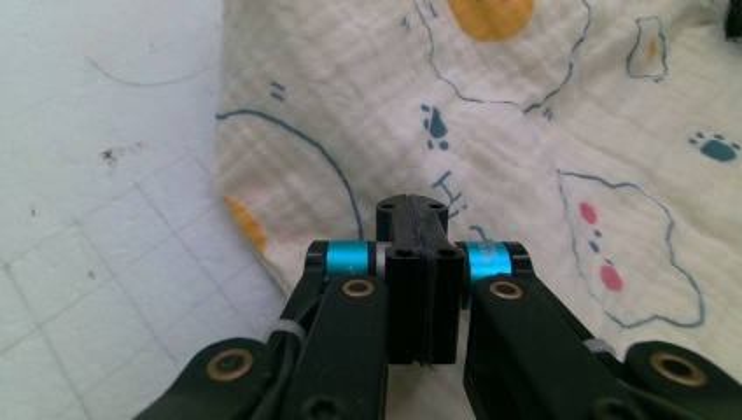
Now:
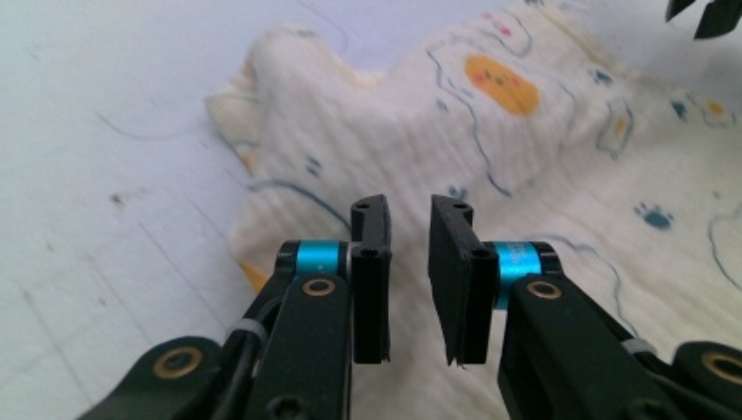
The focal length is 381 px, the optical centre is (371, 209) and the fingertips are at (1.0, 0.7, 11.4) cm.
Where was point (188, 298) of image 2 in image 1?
[189, 270]
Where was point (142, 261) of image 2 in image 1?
[138, 227]
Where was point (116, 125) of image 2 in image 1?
[109, 71]
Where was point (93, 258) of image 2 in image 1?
[81, 223]
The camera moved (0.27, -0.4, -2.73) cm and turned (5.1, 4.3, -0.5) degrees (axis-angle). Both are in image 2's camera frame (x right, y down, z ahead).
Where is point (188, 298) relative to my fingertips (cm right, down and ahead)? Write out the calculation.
Match in image 1: (189, 270)
Lens distortion: small
With the camera's turn undone = (189, 270) rotated by (-5.1, -4.3, 0.5) degrees = (148, 307)
Shift in x = 148 - 188 = -40 px
Pixels from centre = 148 - 371 = -223 px
Depth = (focal length * move right - pixels from centre * move ahead) / shift = (381 * 0.27 - (-223) * (-2.73)) / (-40) = (102.87 - 608.79) / (-40) = -505.92 / (-40) = 12.6 cm
Right of the camera = (x - centre x) * depth / focal length = (188 - 371) * 12.6 / 381 = -6.1 cm
Down from the camera = (y - centre y) * depth / focal length = (298 - 209) * 12.6 / 381 = 2.9 cm
From the fingertips = (right, down, depth) - fingertips = (-6.1, 2.9, 12.6) - (1.0, 0.7, 11.4) = (-7.1, 2.2, 1.2) cm
If I closed now, would that point be between the fingertips? no
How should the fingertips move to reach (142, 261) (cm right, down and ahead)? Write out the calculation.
Match in image 1: (138, 227)
Lens distortion: small
With the camera's turn undone = (138, 227) rotated by (-5.1, -4.3, 0.5) degrees = (94, 261)
Shift in x = 94 - 142 = -48 px
Pixels from centre = 94 - 371 = -277 px
Depth = (focal length * move right - pixels from centre * move ahead) / shift = (381 * 0.27 - (-277) * (-2.73)) / (-48) = (102.87 - 756.21) / (-48) = -653.34 / (-48) = 13.6 cm
Right of the camera = (x - centre x) * depth / focal length = (142 - 371) * 13.6 / 381 = -8.2 cm
Down from the camera = (y - centre y) * depth / focal length = (261 - 209) * 13.6 / 381 = 1.9 cm
From the fingertips = (right, down, depth) - fingertips = (-8.2, 1.9, 13.6) - (1.0, 0.7, 11.4) = (-9.2, 1.2, 2.2) cm
If I closed now, would that point be between the fingertips? no
